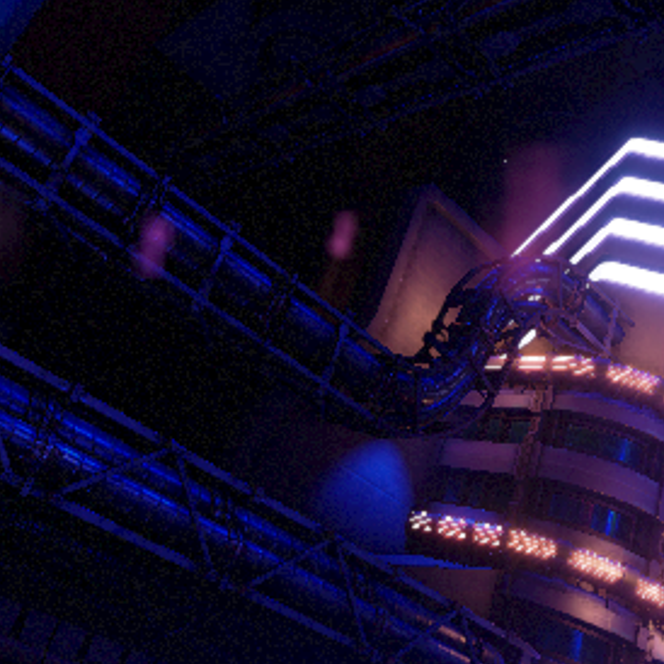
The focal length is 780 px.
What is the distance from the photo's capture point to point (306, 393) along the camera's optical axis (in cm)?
2495

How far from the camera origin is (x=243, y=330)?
21.9 metres

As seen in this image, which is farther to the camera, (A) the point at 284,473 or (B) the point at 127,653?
(A) the point at 284,473

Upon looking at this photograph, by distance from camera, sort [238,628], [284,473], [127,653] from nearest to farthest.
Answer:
1. [127,653]
2. [238,628]
3. [284,473]

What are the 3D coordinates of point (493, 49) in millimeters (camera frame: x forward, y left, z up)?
(21148, -4382, 7906)

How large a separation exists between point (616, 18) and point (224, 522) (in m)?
15.6

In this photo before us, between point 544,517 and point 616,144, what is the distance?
19.7m

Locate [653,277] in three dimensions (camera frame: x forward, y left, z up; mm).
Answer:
(37589, -14721, 2823)

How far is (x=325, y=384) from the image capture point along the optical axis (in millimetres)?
23858

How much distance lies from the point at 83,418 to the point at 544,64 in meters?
15.1

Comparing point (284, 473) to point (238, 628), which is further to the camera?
point (284, 473)

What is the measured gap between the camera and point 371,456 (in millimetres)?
34990

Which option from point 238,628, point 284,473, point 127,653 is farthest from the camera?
point 284,473

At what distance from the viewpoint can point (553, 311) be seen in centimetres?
3198

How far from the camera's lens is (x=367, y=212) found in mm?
41625

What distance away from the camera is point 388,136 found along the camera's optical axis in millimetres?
68347

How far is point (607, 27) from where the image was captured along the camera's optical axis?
65.0ft

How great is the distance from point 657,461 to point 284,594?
20554 millimetres

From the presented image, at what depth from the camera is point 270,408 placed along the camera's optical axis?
30852 millimetres

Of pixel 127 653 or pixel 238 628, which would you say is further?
pixel 238 628

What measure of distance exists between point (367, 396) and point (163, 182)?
32.8 ft

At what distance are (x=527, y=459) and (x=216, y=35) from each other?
29.3m

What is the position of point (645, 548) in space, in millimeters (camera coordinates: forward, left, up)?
(32546, -11907, -8083)
